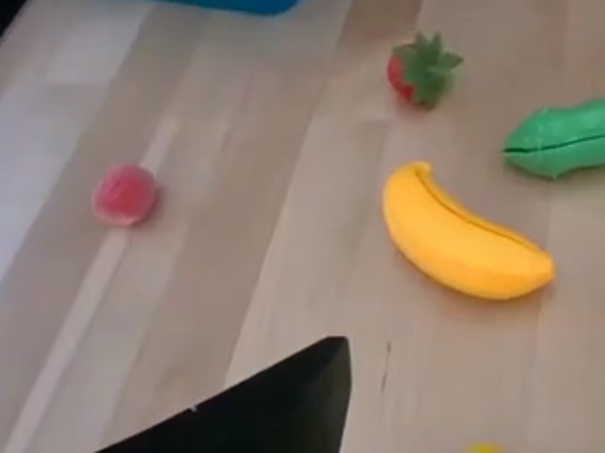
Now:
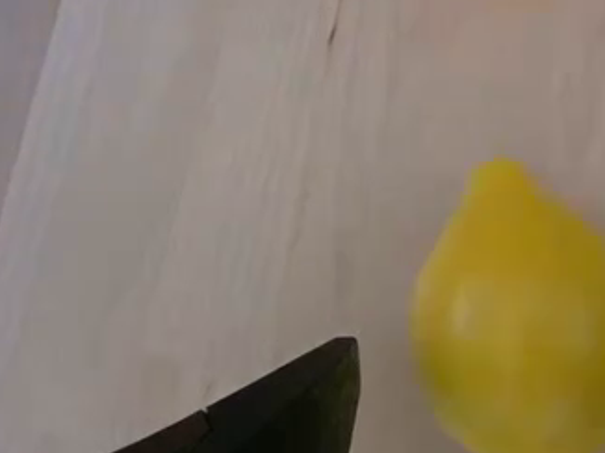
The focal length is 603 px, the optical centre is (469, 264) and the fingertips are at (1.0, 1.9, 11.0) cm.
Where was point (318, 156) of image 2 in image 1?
[381, 450]
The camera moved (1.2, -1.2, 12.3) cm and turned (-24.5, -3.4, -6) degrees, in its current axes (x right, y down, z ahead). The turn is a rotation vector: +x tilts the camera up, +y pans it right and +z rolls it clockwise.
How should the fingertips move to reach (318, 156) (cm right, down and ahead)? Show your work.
Same point in image 1: (381, 450)
Lens distortion: small
With the camera's turn undone = (381, 450) rotated by (24.5, 3.4, 6) degrees = (415, 178)
Disparity in x = 415 − 318 = 97 px
Pixels from centre = 415 − 469 = -54 px
Depth = (focal length × move right − pixels from centre × move ahead) / disparity = (603 × 1.2 − (-54) × 12.3) / 97 = (723.6 − (-664.2)) / 97 = 1387.8 / 97 = 14.3 cm
Right of the camera = (x − centre x) × depth / focal length = (318 − 469) × 14.3 / 603 = -3.6 cm
Down from the camera = (y − centre y) × depth / focal length = (156 − 264) × 14.3 / 603 = -2.6 cm
Offset = (right, down, depth) − fingertips = (-3.6, -2.6, 14.3) − (1.0, 1.9, 11.0) = (-4.6, -4.5, 3.3) cm
Would closing now pinch that exact spot? no
